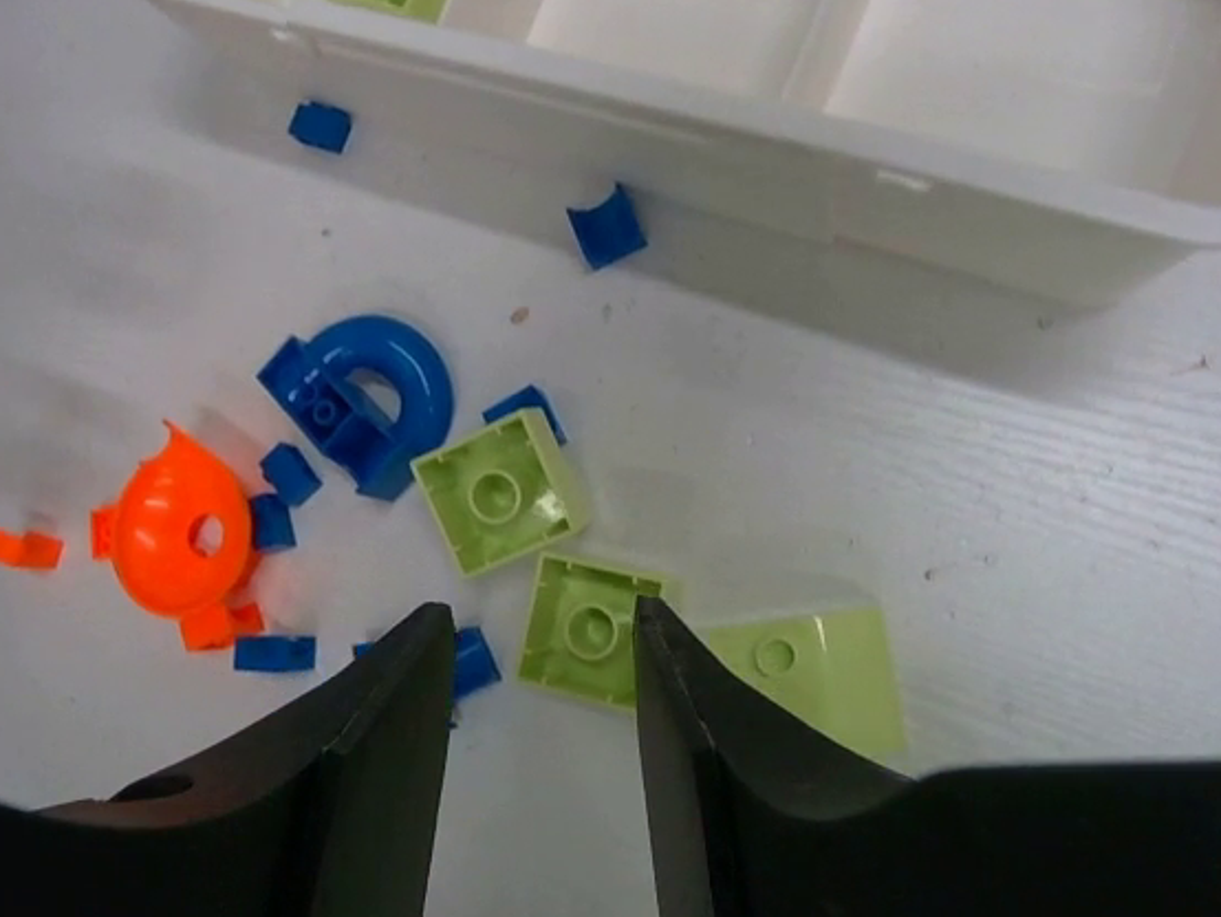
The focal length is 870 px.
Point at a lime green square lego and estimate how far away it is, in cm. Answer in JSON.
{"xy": [503, 490], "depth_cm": 21.0}
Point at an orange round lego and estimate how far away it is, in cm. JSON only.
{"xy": [179, 545], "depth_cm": 25.1}
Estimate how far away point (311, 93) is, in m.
0.26
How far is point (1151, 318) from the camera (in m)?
0.19
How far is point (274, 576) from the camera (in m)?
0.25
